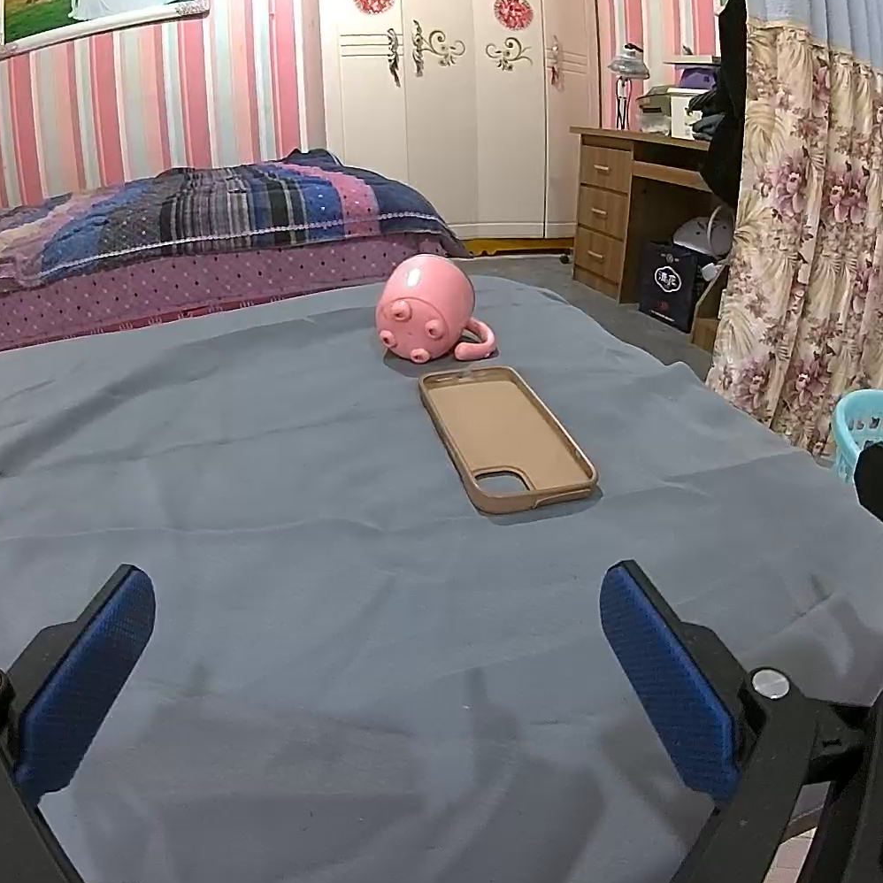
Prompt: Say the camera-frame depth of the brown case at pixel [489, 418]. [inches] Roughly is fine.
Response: Around 14 in.

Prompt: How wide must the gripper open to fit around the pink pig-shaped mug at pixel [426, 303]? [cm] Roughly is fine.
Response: Around 9 cm.

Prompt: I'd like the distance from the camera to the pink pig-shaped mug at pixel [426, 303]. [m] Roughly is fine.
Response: Around 0.42 m.

